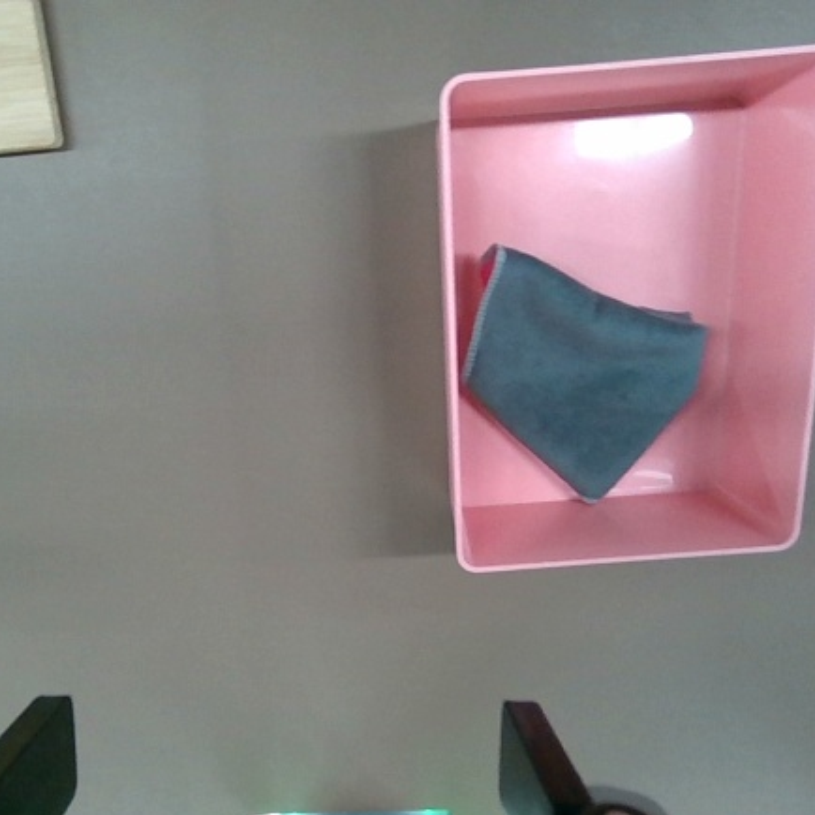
Say how far the tool tip is from the bin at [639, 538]. (Unit: cm) Reply in plain English.
=> I estimate 43.5 cm.
to get to the cloth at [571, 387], which way does the gripper go and how far on each axis
(Unit: cm) Reply in plain English.
=> Should be 19.1 cm to the right, 6.4 cm up and 40.2 cm forward.
